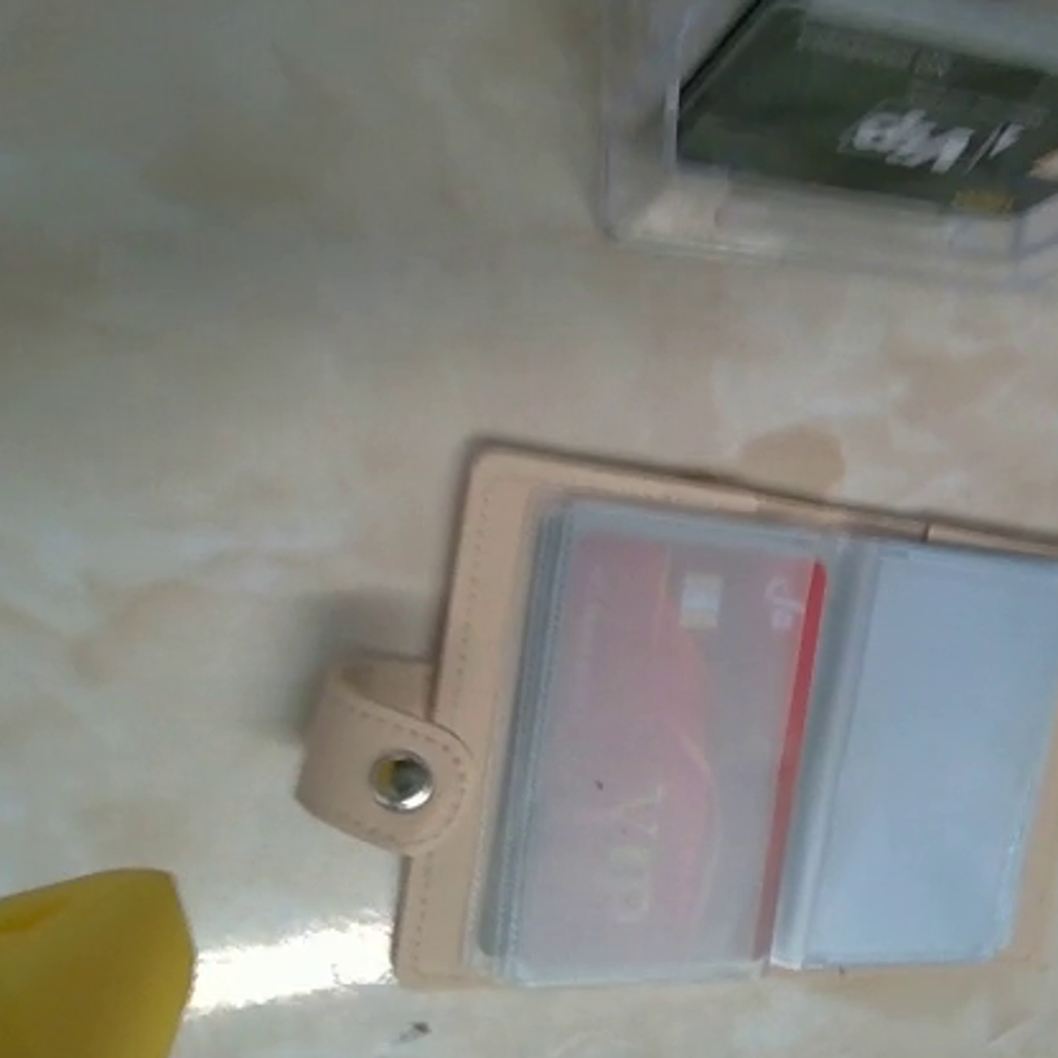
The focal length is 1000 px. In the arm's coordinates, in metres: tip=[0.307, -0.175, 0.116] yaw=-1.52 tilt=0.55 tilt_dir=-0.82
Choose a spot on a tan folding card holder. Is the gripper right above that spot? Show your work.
Tan folding card holder: pixel (443, 761)
Spot straight below the gripper: (443, 694)
Error right in the picture: about -0.005 m
Error up in the picture: about -0.007 m
Picture right, in the arm's axes = (cos(yaw), sin(yaw)) = (cos(-1.52), sin(-1.52)) = (0.051, -0.999)
Picture up, in the arm's axes = (-sin(yaw), cos(yaw)) = (0.999, 0.051)
Move = error right * picture right + error up * picture up = -0.005 * (0.051, -0.999) + (-0.007) * (0.999, 0.051) = (-0.007, 0.005) m
New position = tip + move = (0.307, -0.175) + (-0.007, 0.005) = (0.300, -0.170) m
Length of the move = sqrt((-0.007)^2 + 0.005^2) = 0.009 m
Lined up (within 0.02 m)? 0.009 < 0.02, so yes
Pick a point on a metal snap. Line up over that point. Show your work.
Metal snap: pixel (398, 779)
Spot straight below the gripper: (443, 694)
Error right in the picture: about -0.012 m
Error up in the picture: about -0.009 m
Picture right, in the arm's axes = (cos(yaw), sin(yaw)) = (cos(-1.52), sin(-1.52)) = (0.051, -0.999)
Picture up, in the arm's axes = (-sin(yaw), cos(yaw)) = (0.999, 0.051)
Move = error right * picture right + error up * picture up = -0.012 * (0.051, -0.999) + (-0.009) * (0.999, 0.051) = (-0.010, 0.012) m
New position = tip + move = (0.307, -0.175) + (-0.010, 0.012) = (0.297, -0.163) m
Length of the move = sqrt((-0.010)^2 + 0.012^2) = 0.016 m
Lined up before the move (within 0.02 m)? 0.016 < 0.02, so yes
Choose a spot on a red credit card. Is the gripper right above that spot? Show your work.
Red credit card: pixel (680, 644)
Spot straight below the gripper: (443, 694)
Error right in the picture: about 0.045 m
Error up in the picture: about 0.007 m
Picture right, in the arm's axes = (cos(yaw), sin(yaw)) = (cos(-1.52), sin(-1.52)) = (0.051, -0.999)
Picture up, in the arm's axes = (-sin(yaw), cos(yaw)) = (0.999, 0.051)
Move = error right * picture right + error up * picture up = 0.045 * (0.051, -0.999) + 0.007 * (0.999, 0.051) = (0.009, -0.045) m
New position = tip + move = (0.307, -0.175) + (0.009, -0.045) = (0.316, -0.220) m
Length of the move = sqrt(0.009^2 + (-0.045)^2) = 0.046 m
Lined up (within 0.02 m)? 0.046 >= 0.02, so no
